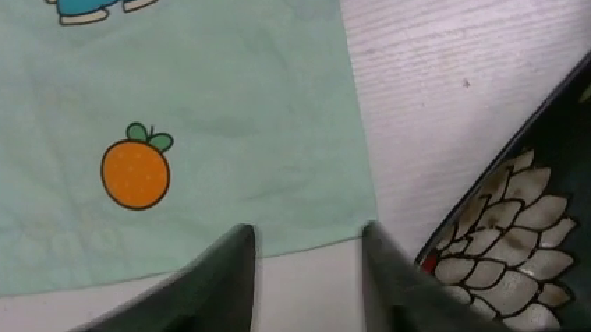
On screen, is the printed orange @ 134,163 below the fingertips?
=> No.
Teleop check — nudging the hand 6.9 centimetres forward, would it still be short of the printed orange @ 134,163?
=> Yes.
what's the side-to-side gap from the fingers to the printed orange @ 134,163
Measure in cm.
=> Left by 9 centimetres.
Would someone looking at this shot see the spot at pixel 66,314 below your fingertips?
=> Yes.
